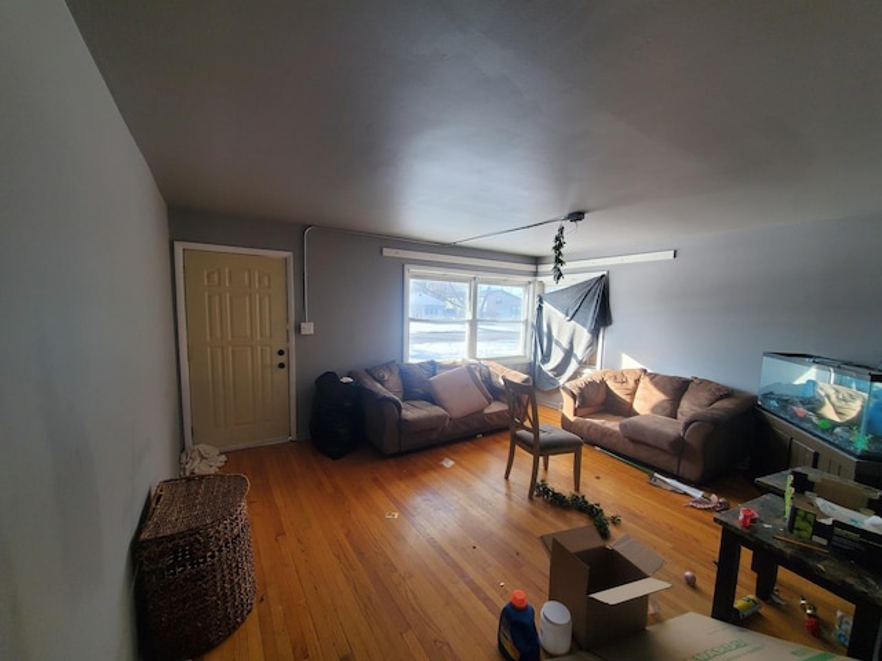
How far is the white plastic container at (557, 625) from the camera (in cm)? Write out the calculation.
Edges: (555, 600), (555, 656)
True span: about 24.0 cm
Span in the image = 656 - 600 = 56 px
Focal length: about 350 px
Depth = focal length * true span / span in the image = 350 * 24.0 / 56 = 150.0 cm
